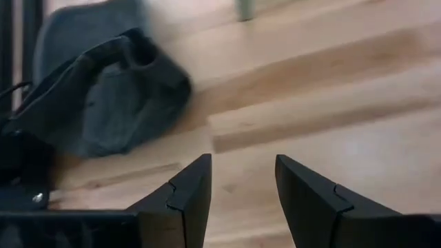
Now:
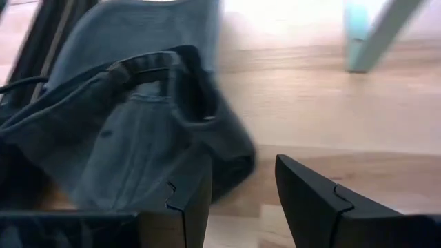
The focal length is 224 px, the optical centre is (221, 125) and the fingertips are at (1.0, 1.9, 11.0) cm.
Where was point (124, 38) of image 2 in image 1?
[79, 36]
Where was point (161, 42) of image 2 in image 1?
[109, 32]
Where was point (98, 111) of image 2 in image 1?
[78, 94]
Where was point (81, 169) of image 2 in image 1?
[80, 132]
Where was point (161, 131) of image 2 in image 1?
[131, 92]
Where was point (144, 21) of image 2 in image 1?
[91, 20]
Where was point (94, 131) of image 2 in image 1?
[79, 108]
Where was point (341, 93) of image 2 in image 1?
[238, 36]
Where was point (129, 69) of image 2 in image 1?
[93, 57]
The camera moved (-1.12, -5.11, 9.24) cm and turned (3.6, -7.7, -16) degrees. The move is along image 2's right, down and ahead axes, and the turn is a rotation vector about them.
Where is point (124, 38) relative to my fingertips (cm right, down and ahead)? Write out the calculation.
Same point in image 1: (79, 36)
Lens distortion: small, but the point shifts too little to triangulate reliably
Depth ~ 23.4 cm
Right of the camera ~ -10.3 cm
Down from the camera ~ -9.3 cm
From the fingertips = (right, down, depth) - fingertips = (-10.3, -9.3, 23.4) - (1.0, 1.9, 11.0) = (-11.3, -11.2, 12.4) cm
Would closing now pinch that exact spot? no
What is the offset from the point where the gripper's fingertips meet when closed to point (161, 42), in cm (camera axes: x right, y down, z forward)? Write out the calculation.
Same point in image 1: (109, 32)
Lens distortion: small, but the point shifts too little to triangulate reliably
Depth ~ 22.4 cm
Right of the camera = (x - centre x) * depth / focal length = (161 - 221) * 22.4 / 224 = -6.0 cm
Down from the camera = (y - centre y) * depth / focal length = (42 - 125) * 22.4 / 224 = -8.3 cm
From the fingertips = (right, down, depth) - fingertips = (-6.0, -8.3, 22.4) - (1.0, 1.9, 11.0) = (-7.0, -10.2, 11.4) cm
Would closing now pinch that exact spot? no
